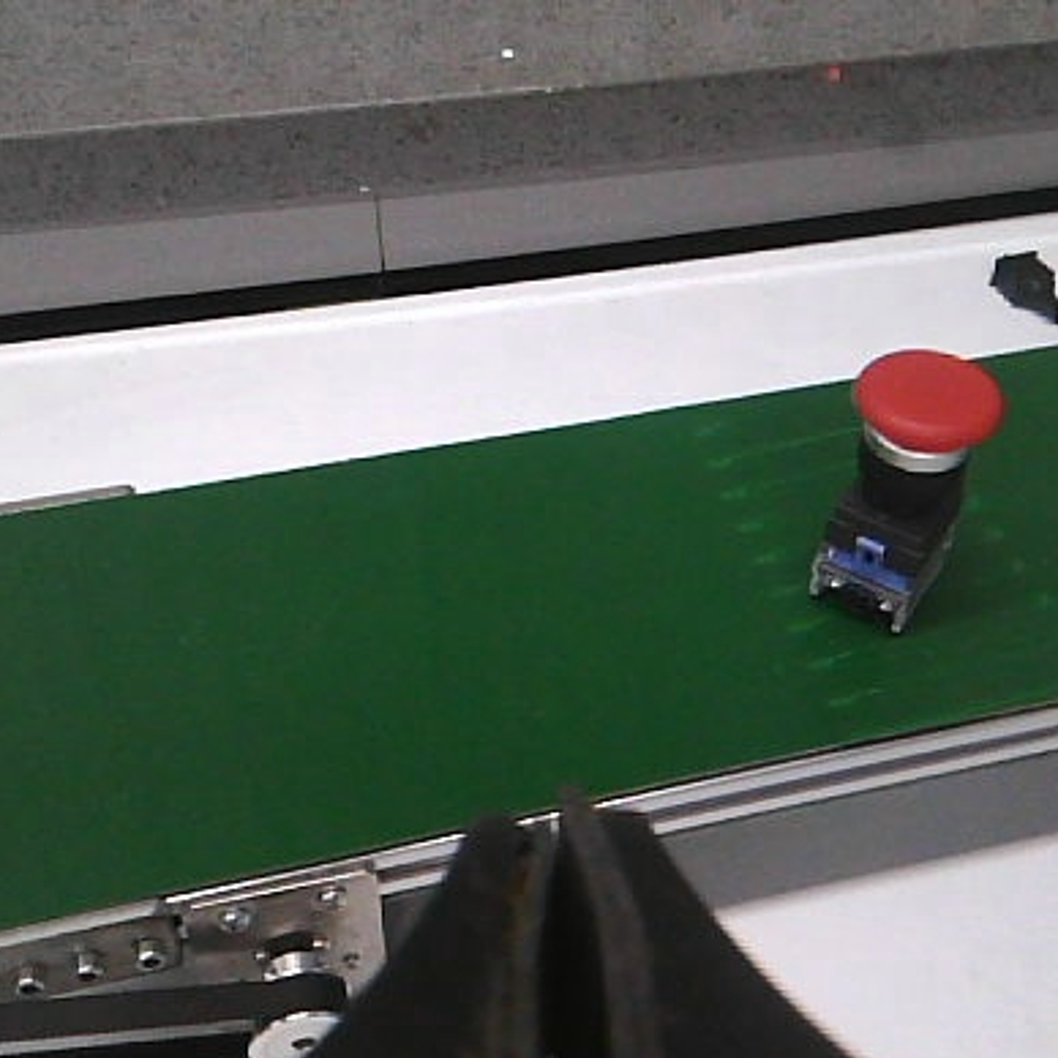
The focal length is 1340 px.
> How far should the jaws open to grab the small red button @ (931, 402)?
Approx. 1.5 inches.
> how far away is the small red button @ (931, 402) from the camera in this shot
Approx. 13.9 inches.
